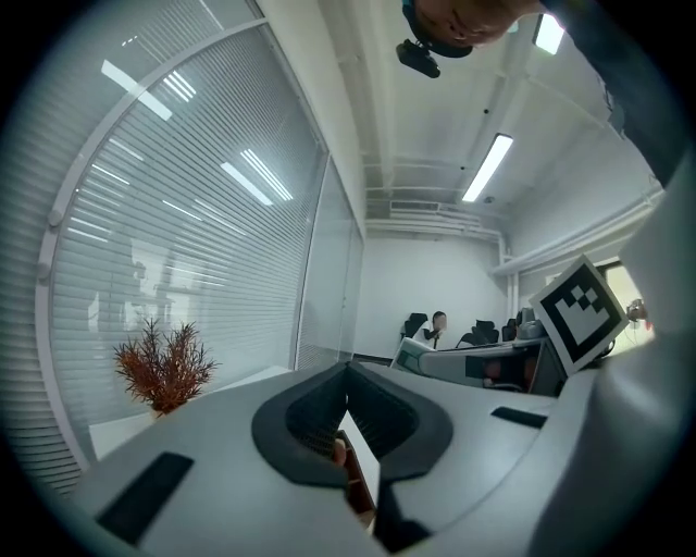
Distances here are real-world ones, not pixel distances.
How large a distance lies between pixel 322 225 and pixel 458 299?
299.2 cm

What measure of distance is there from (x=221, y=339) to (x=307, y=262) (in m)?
0.695

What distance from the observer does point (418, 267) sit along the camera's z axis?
10.266 ft

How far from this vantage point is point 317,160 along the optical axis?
1.089 metres

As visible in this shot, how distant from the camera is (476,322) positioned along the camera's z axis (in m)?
2.475

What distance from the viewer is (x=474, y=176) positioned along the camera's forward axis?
1638 mm

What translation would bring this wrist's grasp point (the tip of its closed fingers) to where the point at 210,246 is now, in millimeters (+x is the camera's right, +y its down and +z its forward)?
(-465, -165, 337)

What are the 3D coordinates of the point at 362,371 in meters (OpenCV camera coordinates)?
(0.009, 0.054, 0.089)

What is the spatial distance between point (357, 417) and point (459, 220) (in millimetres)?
3689

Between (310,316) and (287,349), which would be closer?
(287,349)

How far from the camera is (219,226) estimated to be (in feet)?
1.538

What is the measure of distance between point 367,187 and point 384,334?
2814 mm

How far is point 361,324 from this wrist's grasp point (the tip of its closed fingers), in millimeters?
3083

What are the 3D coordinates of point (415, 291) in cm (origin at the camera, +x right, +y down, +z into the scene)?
(132.1, 21.7, 304.9)

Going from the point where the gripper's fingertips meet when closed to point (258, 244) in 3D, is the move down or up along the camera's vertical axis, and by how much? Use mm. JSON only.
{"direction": "up", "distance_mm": 211}

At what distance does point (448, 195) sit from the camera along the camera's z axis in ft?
8.901

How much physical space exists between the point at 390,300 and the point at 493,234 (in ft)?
8.407

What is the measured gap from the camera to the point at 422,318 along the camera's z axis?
2.860 m

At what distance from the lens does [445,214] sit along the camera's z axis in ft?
9.209

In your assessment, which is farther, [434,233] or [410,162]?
[434,233]

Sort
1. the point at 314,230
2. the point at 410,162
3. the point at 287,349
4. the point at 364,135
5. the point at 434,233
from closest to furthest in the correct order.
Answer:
the point at 287,349, the point at 314,230, the point at 364,135, the point at 410,162, the point at 434,233

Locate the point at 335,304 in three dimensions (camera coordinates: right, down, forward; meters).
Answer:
(-0.134, 0.261, 1.745)

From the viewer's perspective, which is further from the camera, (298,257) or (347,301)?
(347,301)

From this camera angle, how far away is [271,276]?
0.772m

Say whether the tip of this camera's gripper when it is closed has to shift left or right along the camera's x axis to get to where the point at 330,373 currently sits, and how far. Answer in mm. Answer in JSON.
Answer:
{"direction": "left", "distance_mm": 19}

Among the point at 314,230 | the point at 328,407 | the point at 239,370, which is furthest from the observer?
the point at 314,230

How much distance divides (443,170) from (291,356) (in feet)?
11.072
